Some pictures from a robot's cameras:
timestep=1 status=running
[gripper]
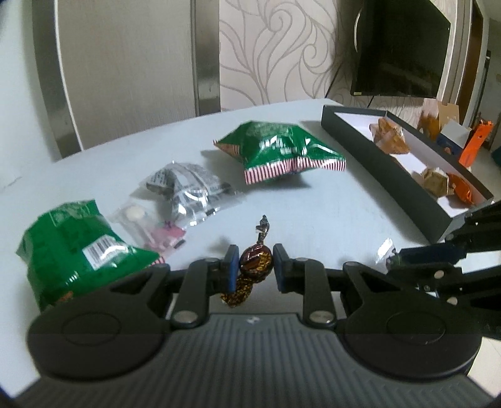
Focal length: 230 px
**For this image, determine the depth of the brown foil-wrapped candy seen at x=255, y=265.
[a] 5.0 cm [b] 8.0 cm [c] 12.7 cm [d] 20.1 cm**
c

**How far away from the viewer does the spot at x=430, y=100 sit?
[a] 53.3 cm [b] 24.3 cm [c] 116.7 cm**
c

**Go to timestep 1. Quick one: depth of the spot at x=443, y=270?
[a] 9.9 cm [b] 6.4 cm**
a

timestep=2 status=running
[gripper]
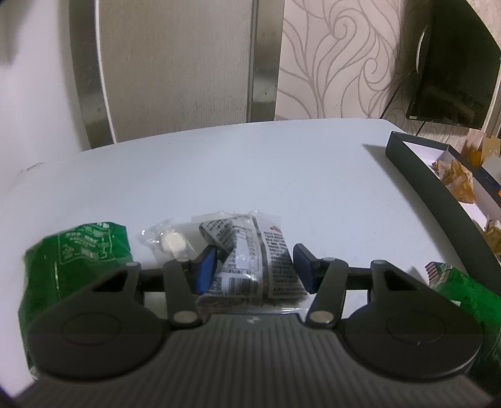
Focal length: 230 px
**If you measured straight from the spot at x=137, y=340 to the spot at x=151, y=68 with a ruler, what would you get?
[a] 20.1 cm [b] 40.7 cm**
b

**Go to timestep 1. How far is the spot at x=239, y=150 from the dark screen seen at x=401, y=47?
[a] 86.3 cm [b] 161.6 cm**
a

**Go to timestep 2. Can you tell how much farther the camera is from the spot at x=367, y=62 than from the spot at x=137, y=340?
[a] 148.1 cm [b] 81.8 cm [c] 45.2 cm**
c

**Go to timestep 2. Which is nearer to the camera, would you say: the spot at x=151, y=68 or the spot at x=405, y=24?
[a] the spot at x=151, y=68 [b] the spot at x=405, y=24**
a

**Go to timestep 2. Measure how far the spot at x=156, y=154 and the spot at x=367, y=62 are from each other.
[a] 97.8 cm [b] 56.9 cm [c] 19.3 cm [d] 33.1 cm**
b

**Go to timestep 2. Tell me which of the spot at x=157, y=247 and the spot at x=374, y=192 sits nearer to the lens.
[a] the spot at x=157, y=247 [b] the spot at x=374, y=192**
a

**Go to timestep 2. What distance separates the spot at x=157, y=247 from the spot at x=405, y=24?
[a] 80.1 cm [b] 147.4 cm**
a

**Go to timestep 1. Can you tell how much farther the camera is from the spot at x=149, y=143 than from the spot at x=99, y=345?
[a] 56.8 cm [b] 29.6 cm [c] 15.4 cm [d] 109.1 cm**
b

